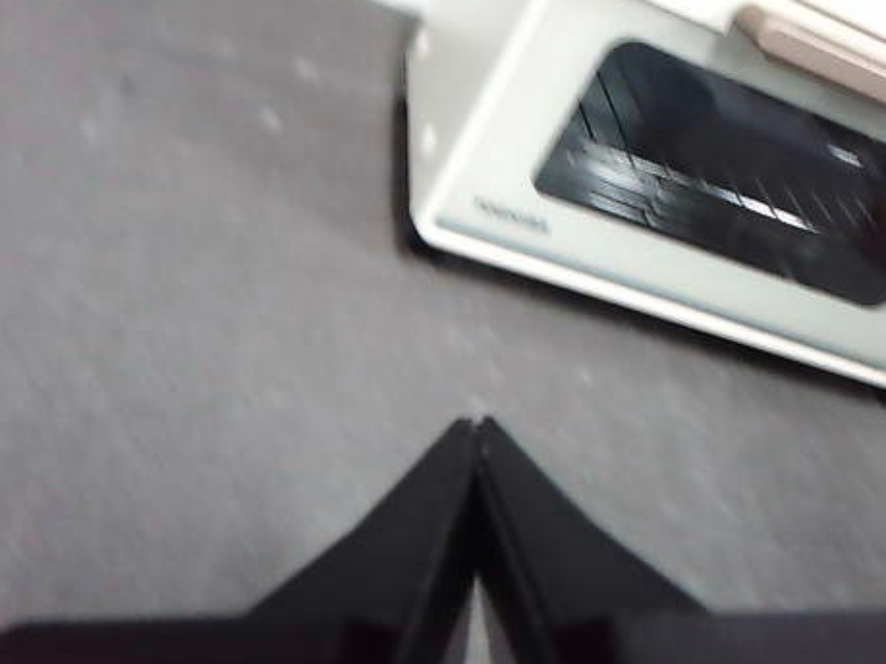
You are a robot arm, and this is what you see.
Question: The beige handle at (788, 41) — how far ahead of the fingertips along the approach axis?
Answer: About 0.254 meters

Question: Need the vertical delta between the gripper's pointing axis and the beige handle in end-effector coordinates.
Answer: 0.034 meters up

Question: The beige handle - right of the hand or not? Write 1 for yes and 0 for no.
Answer: 1

